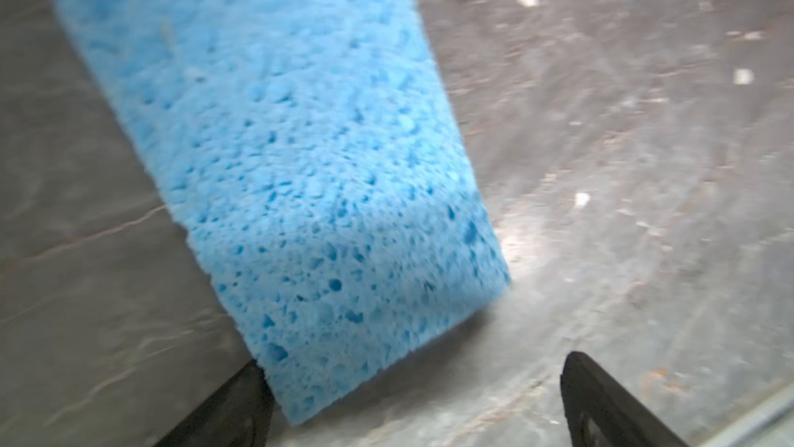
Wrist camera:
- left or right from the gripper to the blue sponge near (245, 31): left
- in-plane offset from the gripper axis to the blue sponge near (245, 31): left 0.043 metres, up 0.086 metres
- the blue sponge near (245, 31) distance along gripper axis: 0.026 metres
